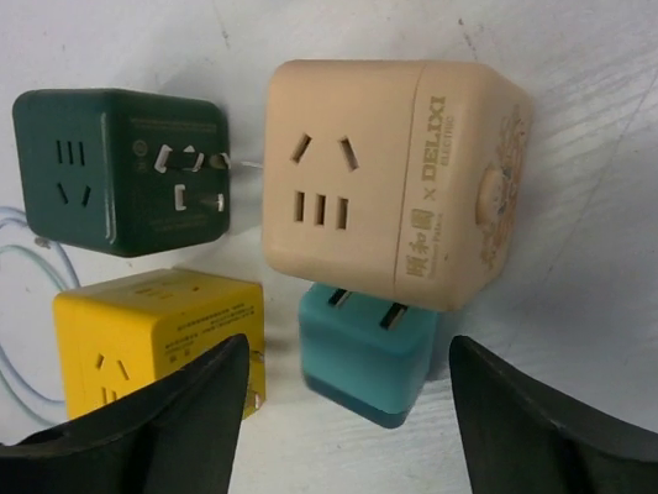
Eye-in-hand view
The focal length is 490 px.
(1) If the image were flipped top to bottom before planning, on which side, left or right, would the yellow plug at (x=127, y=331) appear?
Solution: Left
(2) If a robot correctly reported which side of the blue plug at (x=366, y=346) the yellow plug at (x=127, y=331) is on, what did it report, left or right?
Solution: Left
